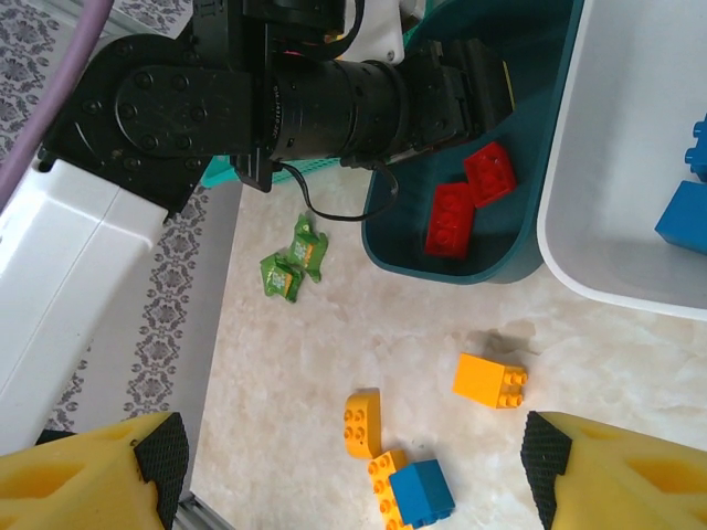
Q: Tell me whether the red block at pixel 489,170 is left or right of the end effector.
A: I'd say right.
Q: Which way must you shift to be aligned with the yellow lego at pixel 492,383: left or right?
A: Right for the yellow lego at pixel 492,383.
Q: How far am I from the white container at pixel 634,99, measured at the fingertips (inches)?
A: Estimated at 12.9 in.
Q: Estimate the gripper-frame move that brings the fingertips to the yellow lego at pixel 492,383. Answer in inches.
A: The hand-frame displacement from the fingertips to the yellow lego at pixel 492,383 is 3.9 in to the right, 5.4 in down and 6.9 in forward.
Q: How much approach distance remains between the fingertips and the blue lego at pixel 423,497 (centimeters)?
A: 15.5 cm in the pointing direction.
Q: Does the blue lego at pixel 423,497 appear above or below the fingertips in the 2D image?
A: In the 2D image, the blue lego at pixel 423,497 is below the fingertips.
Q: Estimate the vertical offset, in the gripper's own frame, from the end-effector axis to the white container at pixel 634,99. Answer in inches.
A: The gripper's vertical error to the white container at pixel 634,99, expressed in its own frame, is 1.9 in up.
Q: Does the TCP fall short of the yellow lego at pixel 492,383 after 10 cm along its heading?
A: yes
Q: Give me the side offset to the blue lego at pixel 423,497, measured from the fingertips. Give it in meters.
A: Roughly 0.054 m to the right for the blue lego at pixel 423,497.
